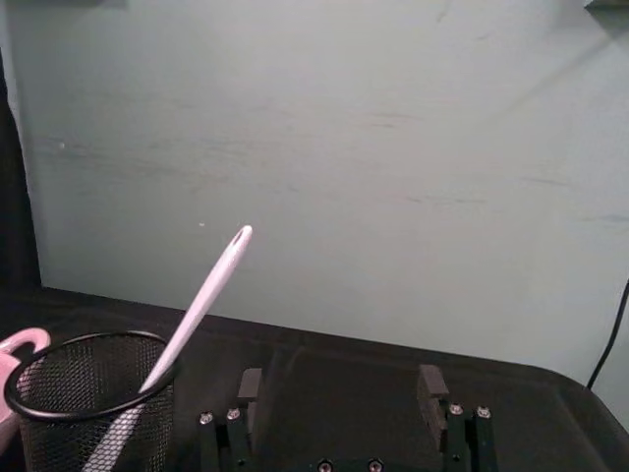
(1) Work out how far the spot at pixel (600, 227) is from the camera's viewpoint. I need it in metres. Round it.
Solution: 0.69
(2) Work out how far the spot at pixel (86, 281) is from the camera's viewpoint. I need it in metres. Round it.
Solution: 0.91
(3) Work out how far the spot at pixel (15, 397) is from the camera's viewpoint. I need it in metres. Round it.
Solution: 0.20
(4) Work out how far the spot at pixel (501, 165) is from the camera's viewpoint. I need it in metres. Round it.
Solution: 0.69
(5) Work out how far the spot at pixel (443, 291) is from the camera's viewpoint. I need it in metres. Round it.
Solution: 0.77
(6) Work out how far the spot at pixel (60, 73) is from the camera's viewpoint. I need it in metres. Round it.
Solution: 0.79
